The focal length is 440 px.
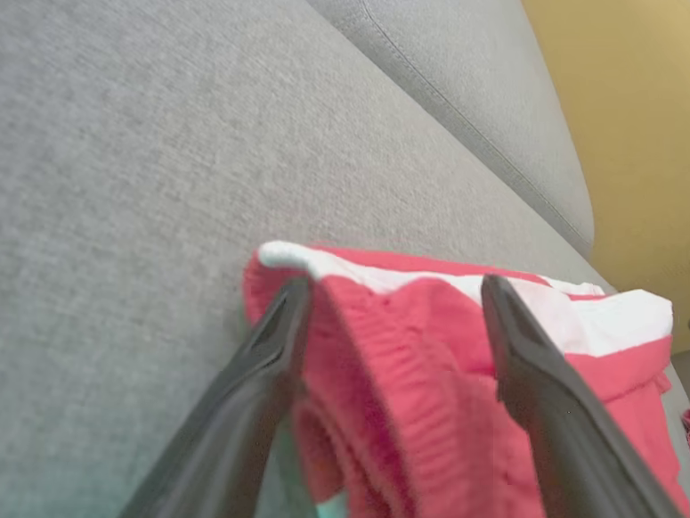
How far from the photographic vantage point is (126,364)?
0.319ft

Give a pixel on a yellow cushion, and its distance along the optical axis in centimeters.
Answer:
(669, 136), 69.5 centimeters

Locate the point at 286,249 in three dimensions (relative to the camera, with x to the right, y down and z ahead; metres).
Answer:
(-0.015, -0.003, 0.113)

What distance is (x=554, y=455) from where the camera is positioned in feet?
0.21

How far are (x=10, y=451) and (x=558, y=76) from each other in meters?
1.17

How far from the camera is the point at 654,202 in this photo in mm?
665

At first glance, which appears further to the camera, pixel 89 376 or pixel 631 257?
pixel 631 257

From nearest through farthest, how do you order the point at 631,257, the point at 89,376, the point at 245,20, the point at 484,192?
the point at 89,376 < the point at 245,20 < the point at 484,192 < the point at 631,257

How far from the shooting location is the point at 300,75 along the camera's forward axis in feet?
0.63

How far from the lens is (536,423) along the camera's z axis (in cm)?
7.3

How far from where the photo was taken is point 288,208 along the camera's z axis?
148 mm

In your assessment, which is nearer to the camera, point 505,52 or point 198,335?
point 198,335

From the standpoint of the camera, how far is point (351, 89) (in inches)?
8.83

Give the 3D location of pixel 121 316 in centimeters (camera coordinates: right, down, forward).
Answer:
(-4.9, 1.3, 10.0)

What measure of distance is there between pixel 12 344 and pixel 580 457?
10.1cm

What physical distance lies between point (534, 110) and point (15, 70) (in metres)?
0.61

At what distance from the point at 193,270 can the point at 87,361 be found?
3.2 centimetres

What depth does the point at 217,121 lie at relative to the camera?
0.14m
